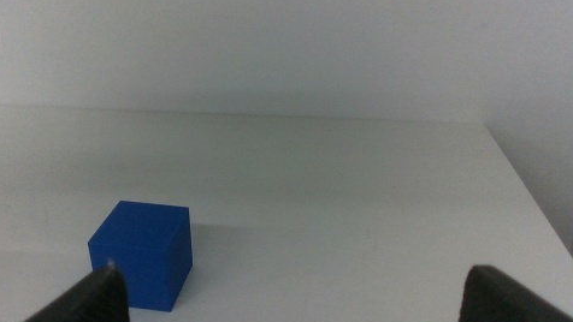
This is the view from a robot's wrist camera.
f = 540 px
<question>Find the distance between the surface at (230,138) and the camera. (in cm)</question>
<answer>roughly 59.3 centimeters</answer>
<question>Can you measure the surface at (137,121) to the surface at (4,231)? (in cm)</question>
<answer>roughly 23.1 centimeters</answer>
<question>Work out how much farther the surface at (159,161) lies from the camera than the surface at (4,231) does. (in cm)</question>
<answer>roughly 11.8 centimeters</answer>
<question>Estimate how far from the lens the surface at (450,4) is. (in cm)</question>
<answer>roughly 58.2 centimeters</answer>
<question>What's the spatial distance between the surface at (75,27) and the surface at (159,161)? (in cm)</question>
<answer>roughly 19.6 centimeters</answer>
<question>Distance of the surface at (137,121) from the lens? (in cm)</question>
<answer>roughly 62.3 centimeters</answer>
